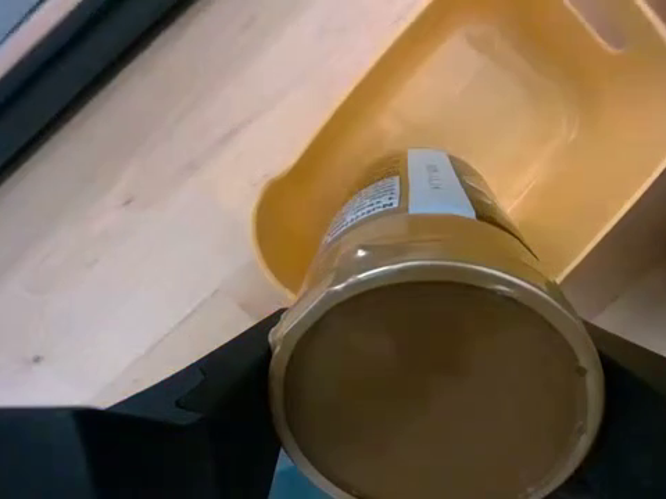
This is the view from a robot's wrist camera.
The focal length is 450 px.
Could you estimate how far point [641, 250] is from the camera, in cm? Around 21.5 centimetres
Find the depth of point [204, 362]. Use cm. Around 7.7 centimetres
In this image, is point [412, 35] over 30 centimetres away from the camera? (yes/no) No
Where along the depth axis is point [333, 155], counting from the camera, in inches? Around 7.5 inches
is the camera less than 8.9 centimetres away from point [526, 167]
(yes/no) No
